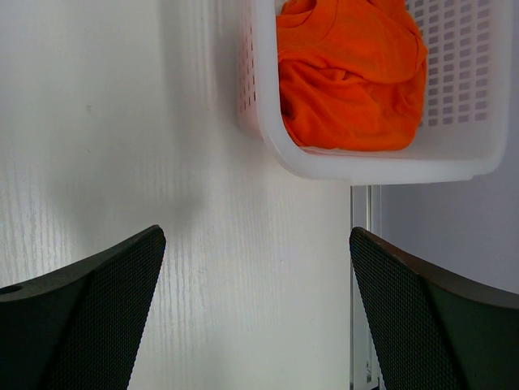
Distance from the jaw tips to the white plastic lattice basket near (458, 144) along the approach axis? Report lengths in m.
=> 0.149
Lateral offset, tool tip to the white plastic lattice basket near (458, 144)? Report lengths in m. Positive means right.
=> 0.191
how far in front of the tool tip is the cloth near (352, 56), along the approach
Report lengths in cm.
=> 15.2
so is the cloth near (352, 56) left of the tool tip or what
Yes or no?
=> no
